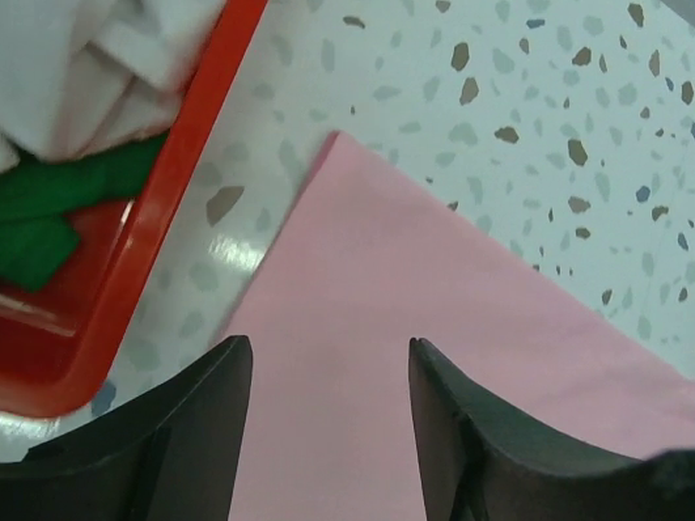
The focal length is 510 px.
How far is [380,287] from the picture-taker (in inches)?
12.20

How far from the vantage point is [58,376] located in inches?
7.34

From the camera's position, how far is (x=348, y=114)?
0.998 ft

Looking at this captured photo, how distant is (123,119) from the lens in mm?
238

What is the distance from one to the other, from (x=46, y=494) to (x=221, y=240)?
0.236 m

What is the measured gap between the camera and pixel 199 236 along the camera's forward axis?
0.274 m

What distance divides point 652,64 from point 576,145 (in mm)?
105

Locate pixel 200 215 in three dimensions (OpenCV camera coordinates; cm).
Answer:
(-7.8, -2.4, 27.5)

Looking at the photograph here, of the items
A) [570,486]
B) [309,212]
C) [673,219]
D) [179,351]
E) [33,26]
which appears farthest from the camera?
[673,219]

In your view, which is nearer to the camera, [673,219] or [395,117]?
[395,117]

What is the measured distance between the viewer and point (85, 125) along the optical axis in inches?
8.55

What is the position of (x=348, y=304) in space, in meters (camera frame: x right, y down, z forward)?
(0.001, 0.026, 0.303)

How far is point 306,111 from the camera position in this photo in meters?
0.295

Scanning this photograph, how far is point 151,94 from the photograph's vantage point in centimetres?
23.7

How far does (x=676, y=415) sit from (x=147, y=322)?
0.399 m

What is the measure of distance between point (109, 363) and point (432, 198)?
0.210 meters

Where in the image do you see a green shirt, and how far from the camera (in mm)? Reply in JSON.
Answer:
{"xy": [7, 227], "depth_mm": 218}

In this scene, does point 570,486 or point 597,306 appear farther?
point 597,306
